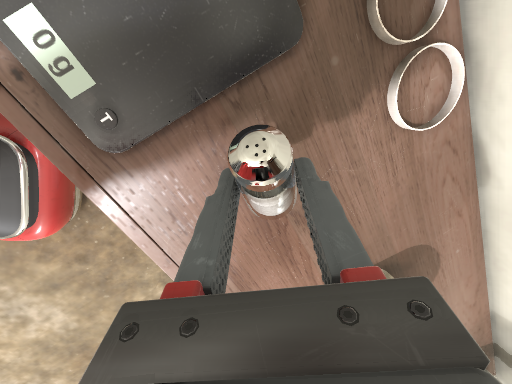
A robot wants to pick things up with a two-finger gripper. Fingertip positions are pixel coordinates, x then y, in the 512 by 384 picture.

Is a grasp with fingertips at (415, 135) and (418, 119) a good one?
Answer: Yes

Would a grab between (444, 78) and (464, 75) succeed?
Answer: No

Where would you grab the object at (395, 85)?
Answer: [[429, 59], [435, 33]]

